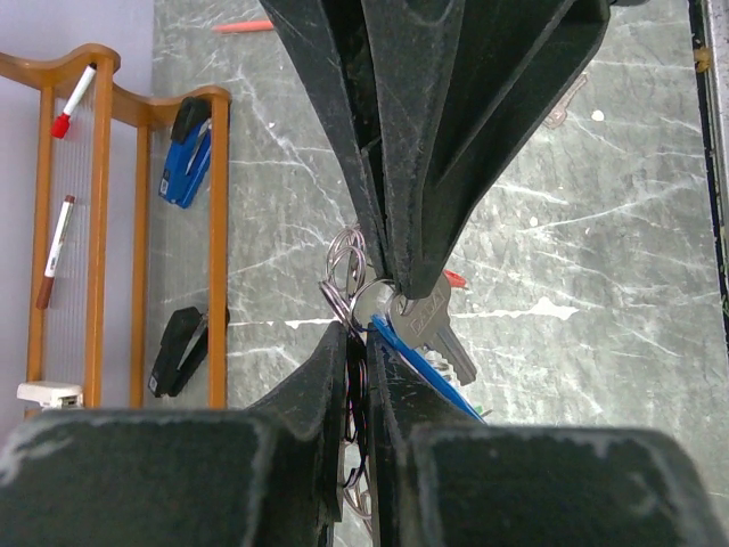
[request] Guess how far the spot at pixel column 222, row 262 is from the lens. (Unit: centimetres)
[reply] Roughly 60.0 cm.
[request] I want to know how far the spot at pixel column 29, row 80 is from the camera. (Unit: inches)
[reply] Roughly 21.7 in.
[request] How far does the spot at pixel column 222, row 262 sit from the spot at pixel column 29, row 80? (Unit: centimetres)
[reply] Roughly 32.6 cm.
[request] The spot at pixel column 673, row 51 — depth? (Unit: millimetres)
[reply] Roughly 371 mm.
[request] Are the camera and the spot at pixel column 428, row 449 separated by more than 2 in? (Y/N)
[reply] N.
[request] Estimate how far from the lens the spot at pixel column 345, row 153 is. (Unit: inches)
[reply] Roughly 3.8 in.
